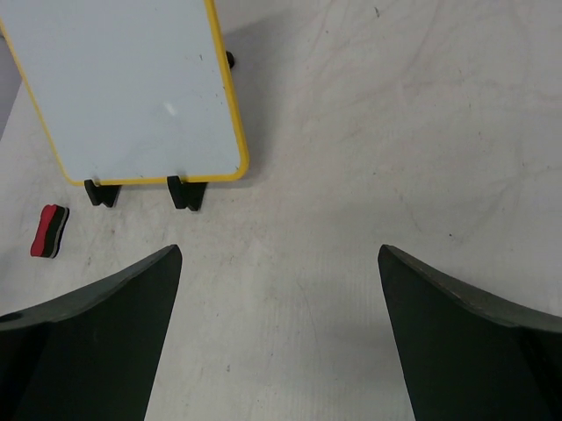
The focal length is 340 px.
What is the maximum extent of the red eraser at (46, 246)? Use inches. 2.7
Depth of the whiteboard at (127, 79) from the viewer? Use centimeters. 30.6
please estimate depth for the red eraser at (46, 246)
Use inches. 17.4
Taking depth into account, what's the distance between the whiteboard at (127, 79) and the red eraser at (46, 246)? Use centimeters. 27.1
